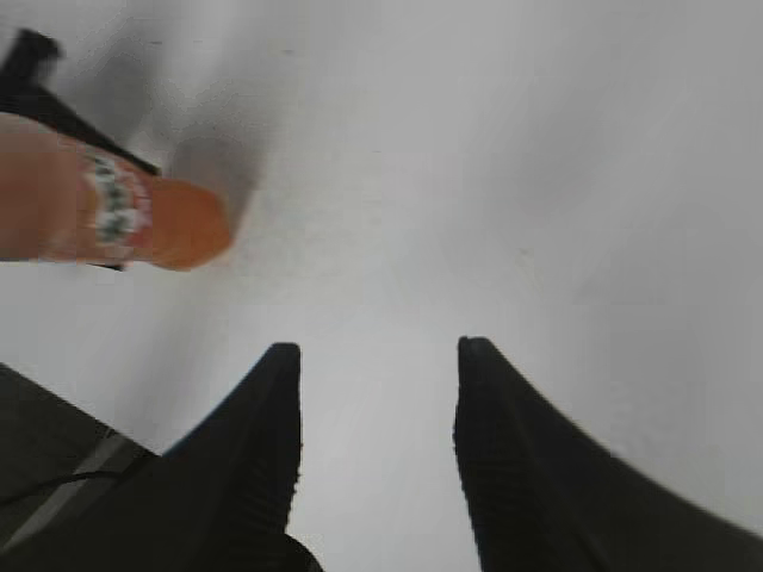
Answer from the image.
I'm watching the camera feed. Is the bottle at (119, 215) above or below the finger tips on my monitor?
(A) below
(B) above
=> B
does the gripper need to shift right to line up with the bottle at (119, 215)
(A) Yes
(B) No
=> B
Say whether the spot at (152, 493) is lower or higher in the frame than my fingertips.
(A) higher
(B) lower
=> B
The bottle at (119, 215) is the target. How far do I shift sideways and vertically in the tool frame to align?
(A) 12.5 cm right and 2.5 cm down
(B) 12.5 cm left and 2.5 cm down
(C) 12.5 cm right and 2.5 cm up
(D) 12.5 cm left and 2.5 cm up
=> B
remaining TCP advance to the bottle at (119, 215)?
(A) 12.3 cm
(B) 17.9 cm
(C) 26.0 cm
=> B
